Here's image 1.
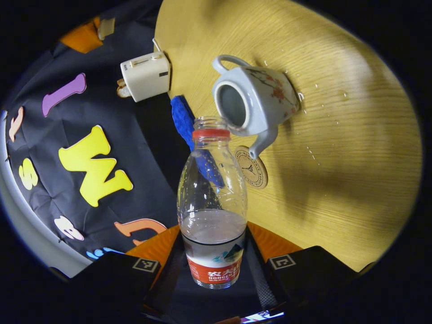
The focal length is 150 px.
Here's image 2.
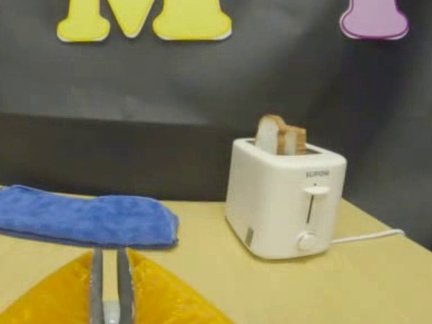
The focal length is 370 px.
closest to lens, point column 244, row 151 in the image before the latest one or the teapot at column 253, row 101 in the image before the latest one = The teapot at column 253, row 101 in the image before the latest one
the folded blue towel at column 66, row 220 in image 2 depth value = 22 inches
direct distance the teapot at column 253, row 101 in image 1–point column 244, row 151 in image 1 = 9 inches
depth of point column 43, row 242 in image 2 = 20 inches
